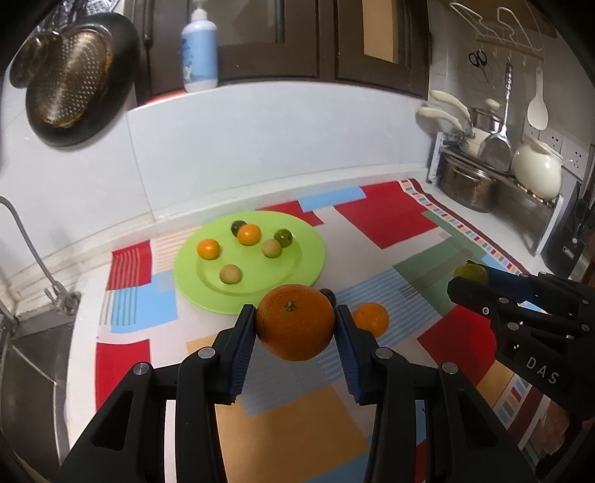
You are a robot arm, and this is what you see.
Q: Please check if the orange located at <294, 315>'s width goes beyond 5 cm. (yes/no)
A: no
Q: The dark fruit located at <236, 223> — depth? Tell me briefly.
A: Roughly 35.6 cm.
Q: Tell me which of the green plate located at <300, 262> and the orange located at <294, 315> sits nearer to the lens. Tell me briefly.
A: The orange is in front.
